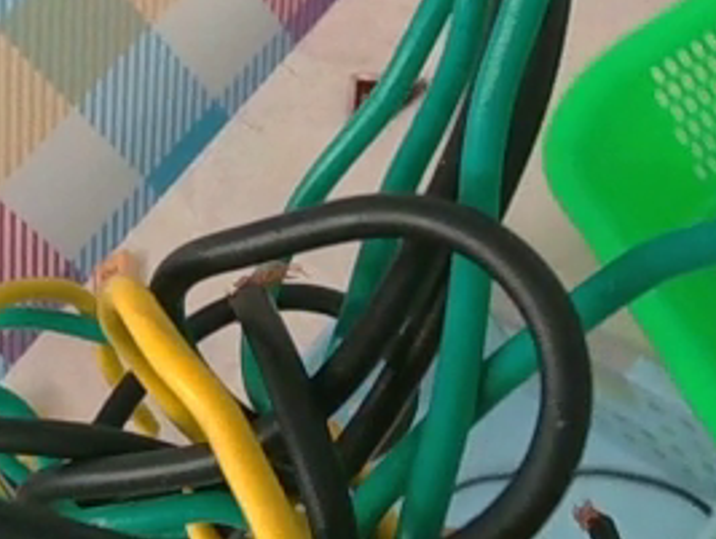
- From the camera's point of view, which is nearer: pixel (698, 178) or pixel (38, 1)?
- Pixel (698, 178).
- What's the camera depth reading for pixel (240, 438)?
- Around 2.9 inches.
- Checking: how far is pixel (320, 454) from my camera right now?
- Around 2.9 inches.
- Range to pixel (454, 328)?
- Around 3.0 inches.
- Looking at this photo, is pixel (245, 71) or pixel (666, 89) farther from where the picture was taken?
- Pixel (245, 71).
